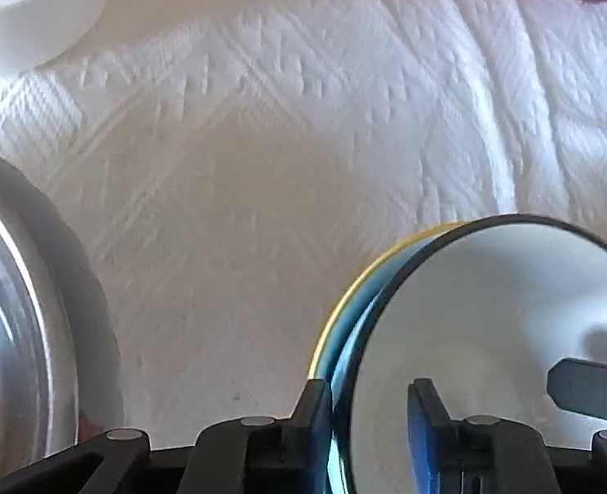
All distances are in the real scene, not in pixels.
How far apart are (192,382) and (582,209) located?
24.0cm

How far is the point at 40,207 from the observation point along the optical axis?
0.615 feet

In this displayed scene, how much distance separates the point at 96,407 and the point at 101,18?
0.18 metres

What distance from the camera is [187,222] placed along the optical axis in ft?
0.83

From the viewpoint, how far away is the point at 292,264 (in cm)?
26.4

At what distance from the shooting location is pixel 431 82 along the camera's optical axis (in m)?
0.32

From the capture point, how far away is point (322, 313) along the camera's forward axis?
26.1 centimetres

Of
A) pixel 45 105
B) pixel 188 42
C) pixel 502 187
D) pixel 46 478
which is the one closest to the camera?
pixel 46 478

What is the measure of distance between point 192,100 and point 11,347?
0.447 ft

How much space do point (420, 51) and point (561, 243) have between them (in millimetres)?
182

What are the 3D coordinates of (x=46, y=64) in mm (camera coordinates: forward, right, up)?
(252, -119, 82)

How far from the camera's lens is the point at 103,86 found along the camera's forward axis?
259 mm

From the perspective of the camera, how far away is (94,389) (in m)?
0.18

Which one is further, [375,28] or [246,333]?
[375,28]

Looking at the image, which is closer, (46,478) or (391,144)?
(46,478)

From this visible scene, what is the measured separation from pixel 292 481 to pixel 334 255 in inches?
6.97

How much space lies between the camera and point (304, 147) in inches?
11.14

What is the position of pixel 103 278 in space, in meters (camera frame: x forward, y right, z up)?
(0.235, -0.081, -0.013)

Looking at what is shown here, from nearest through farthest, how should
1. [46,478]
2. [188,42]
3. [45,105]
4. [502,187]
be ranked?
[46,478]
[45,105]
[188,42]
[502,187]

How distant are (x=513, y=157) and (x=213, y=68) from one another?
170 mm

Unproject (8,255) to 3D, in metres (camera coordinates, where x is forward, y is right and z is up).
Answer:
(0.171, -0.090, -0.002)

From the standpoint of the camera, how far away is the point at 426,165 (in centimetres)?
30.2

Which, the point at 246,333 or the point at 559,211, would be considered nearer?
the point at 246,333
